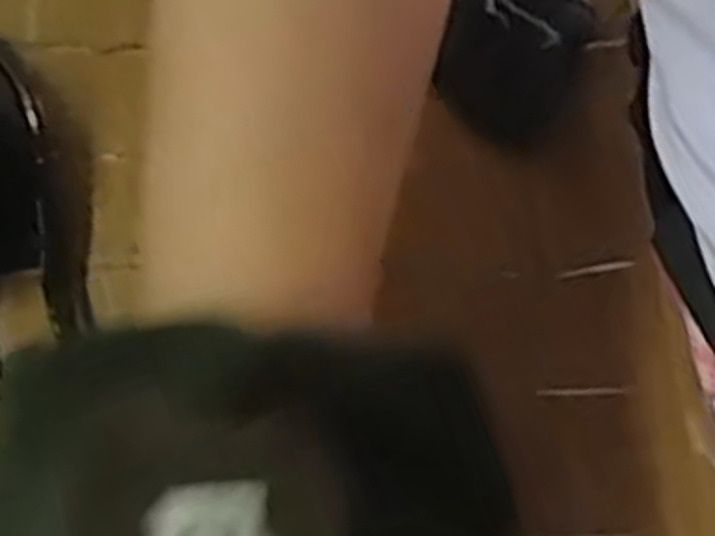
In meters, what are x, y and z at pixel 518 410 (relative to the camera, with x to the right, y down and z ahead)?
(0.046, 0.040, 0.349)

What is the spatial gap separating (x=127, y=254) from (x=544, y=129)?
0.446 ft

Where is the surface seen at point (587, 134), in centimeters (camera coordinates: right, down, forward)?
(7.3, -4.3, 38.7)

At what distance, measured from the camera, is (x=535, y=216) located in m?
0.37

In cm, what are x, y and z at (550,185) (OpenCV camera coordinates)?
(6.0, -2.6, 37.8)

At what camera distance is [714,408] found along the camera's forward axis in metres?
0.34

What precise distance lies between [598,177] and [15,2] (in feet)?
0.67

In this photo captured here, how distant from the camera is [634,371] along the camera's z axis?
1.159ft

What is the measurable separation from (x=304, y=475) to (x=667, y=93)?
0.14m

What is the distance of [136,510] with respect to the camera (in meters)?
0.24

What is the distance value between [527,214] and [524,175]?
1.3cm

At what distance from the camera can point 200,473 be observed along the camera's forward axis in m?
0.24

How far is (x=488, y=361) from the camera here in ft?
1.16

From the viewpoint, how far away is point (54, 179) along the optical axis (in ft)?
1.25

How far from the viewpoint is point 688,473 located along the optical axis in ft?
1.11

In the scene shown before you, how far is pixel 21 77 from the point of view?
0.40 metres
